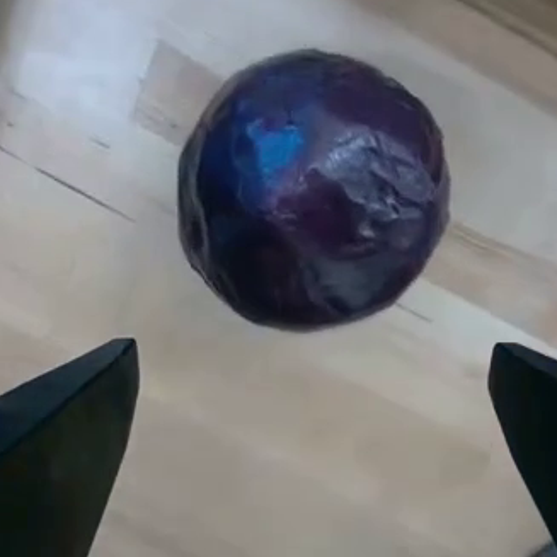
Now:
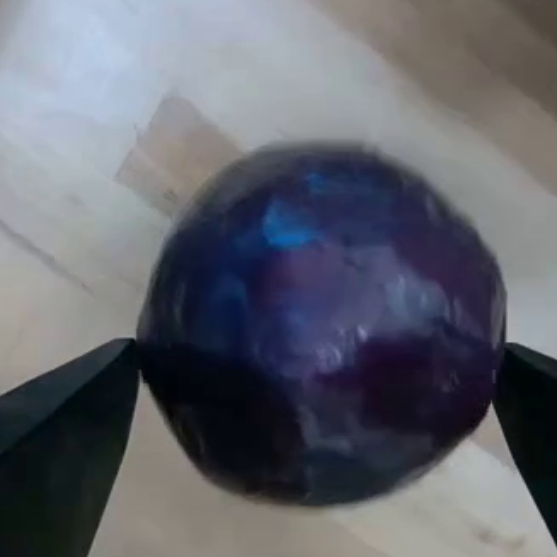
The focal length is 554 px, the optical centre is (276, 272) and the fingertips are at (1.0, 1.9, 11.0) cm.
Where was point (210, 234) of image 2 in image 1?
[202, 137]
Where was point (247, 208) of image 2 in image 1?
[225, 112]
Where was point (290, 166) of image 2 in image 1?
[251, 75]
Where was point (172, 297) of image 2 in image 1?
[188, 189]
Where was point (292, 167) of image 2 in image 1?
[252, 76]
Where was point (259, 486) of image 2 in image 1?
[278, 312]
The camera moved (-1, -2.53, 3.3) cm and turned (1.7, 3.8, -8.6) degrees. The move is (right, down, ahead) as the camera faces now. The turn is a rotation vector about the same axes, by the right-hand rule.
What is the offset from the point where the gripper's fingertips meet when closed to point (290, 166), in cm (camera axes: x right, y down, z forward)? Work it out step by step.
Same point in image 1: (251, 75)
Lens distortion: small
Corrected for the turn = (251, 75) rotated by (-1.7, -3.8, 8.6) degrees = (243, 88)
Parallax in y = 88 - 166 = -78 px
Pixels from centre = 88 - 272 = -184 px
Depth = (focal length * move down - pixels from centre * move ahead) / parallax = (554 * (-2.53) - (-184) * 3.3) / (-78) = (-1401.62 - (-607.2)) / (-78) = -794.42 / (-78) = 10.2 cm
Right of the camera = (x - centre x) * depth / focal length = (290 - 276) * 10.2 / 554 = 0.3 cm
Down from the camera = (y - centre y) * depth / focal length = (166 - 272) * 10.2 / 554 = -2.0 cm
From the fingertips = (right, down, depth) - fingertips = (0.3, -2.0, 10.2) - (1.0, 1.9, 11.0) = (-0.7, -3.9, -0.8) cm
Is that point where the fingertips would close? no
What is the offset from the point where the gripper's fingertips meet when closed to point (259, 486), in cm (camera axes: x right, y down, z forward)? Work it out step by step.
Same point in image 1: (278, 312)
Lens distortion: small
Corrected for the turn = (278, 312) rotated by (-1.7, -3.8, 8.6) degrees = (234, 326)
Parallax in y = 326 - 486 = -160 px
Pixels from centre = 326 - 272 = 54 px
Depth = (focal length * move down - pixels from centre * move ahead) / parallax = (554 * (-2.53) - 54 * 3.3) / (-160) = (-1401.62 - 178.2) / (-160) = -1579.82 / (-160) = 9.9 cm
Right of the camera = (x - centre x) * depth / focal length = (259 - 276) * 9.9 / 554 = -0.3 cm
Down from the camera = (y - centre y) * depth / focal length = (486 - 272) * 9.9 / 554 = 3.8 cm
From the fingertips = (right, down, depth) - fingertips = (-0.3, 3.8, 9.9) - (1.0, 1.9, 11.0) = (-1.3, 1.9, -1.1) cm
Is that point where the fingertips would close? maybe
